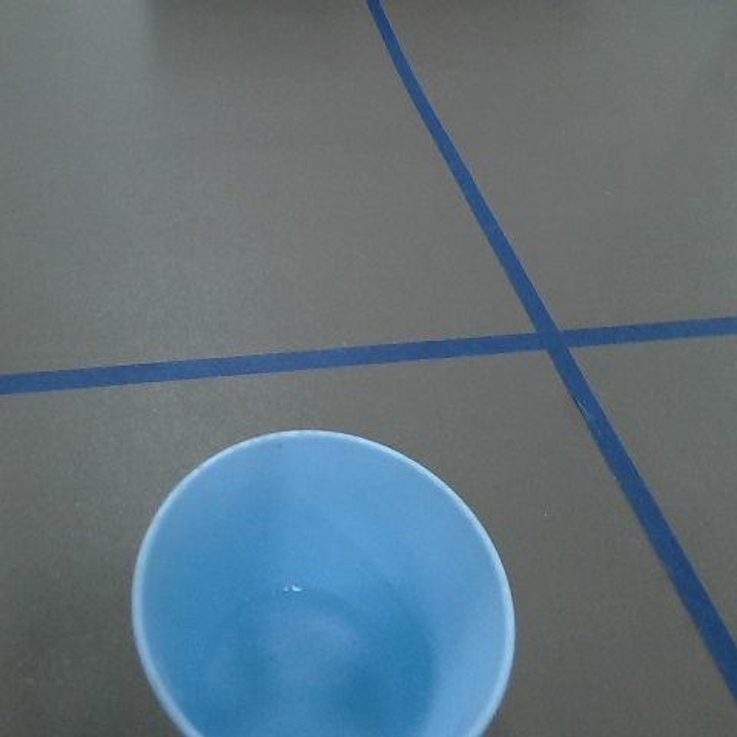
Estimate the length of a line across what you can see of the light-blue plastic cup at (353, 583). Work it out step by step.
Physical size ≈ 7.8 cm
Endpoints: (134, 583), (507, 583)
Apparent size = 507 - 134 = 373 px
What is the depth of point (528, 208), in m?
0.38
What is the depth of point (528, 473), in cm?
26.8
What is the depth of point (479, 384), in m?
0.29
